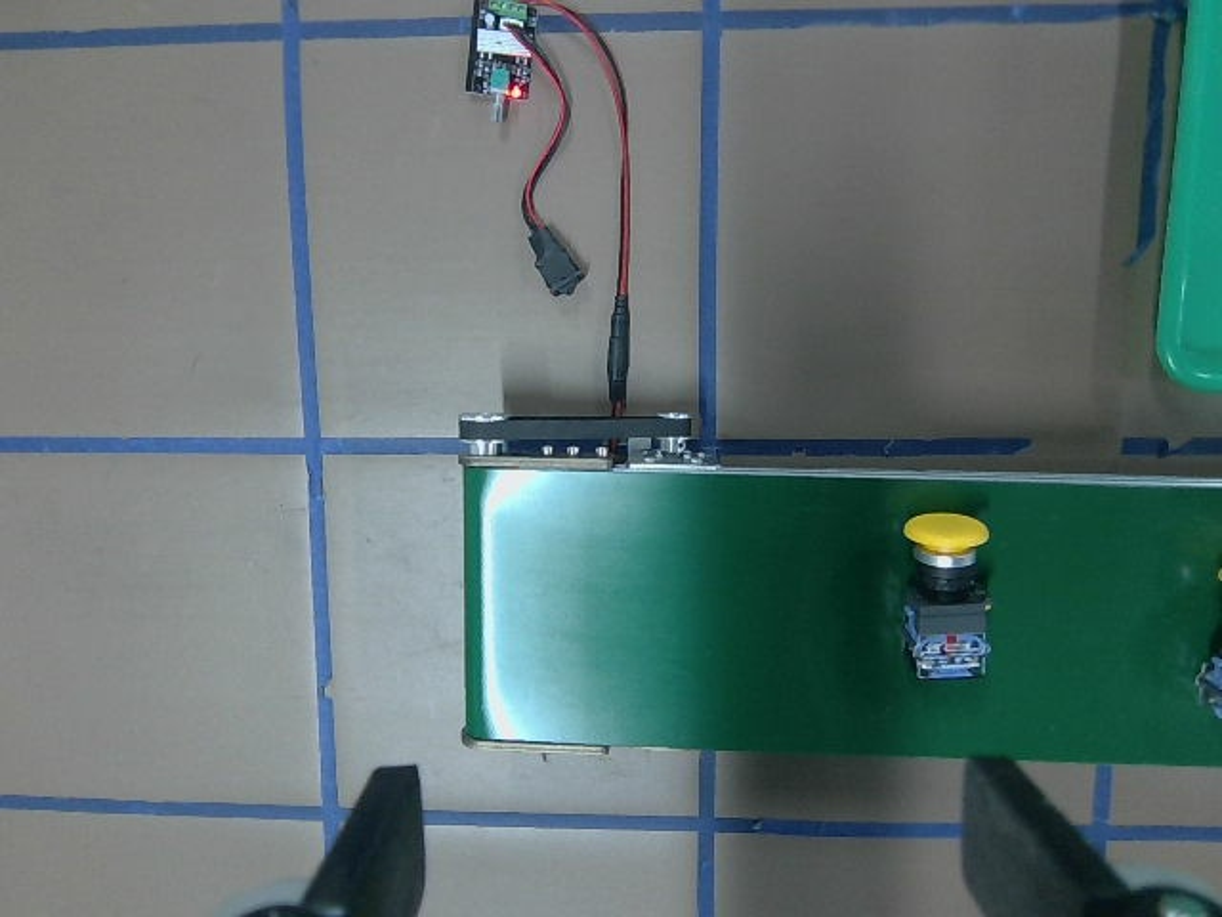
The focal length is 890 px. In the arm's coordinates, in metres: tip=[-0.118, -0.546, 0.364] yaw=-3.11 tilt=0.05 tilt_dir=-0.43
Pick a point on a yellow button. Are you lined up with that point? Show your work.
Yellow button: at (944, 533)
Where the gripper would land: (673, 520)
Offset right in the picture ≈ 0.133 m
Offset up in the picture ≈ -0.006 m
Picture right, in the arm's axes = (cos(yaw), sin(yaw)) = (cos(-3.11), sin(-3.11)) = (-1.000, -0.032)
Picture up, in the arm's axes = (-sin(yaw), cos(yaw)) = (0.032, -1.000)
Move = offset right * picture right + offset up * picture up = 0.133 * (-1.000, -0.032) + (-0.006) * (0.032, -1.000) = (-0.133, 0.002) m
Target = tip + move = (-0.118, -0.546) + (-0.133, 0.002) = (-0.251, -0.544) m
Length of the move = sqrt((-0.133)^2 + 0.002^2) = 0.133 m
Lined up (within 0.02 m)? 0.133 >= 0.02, so no
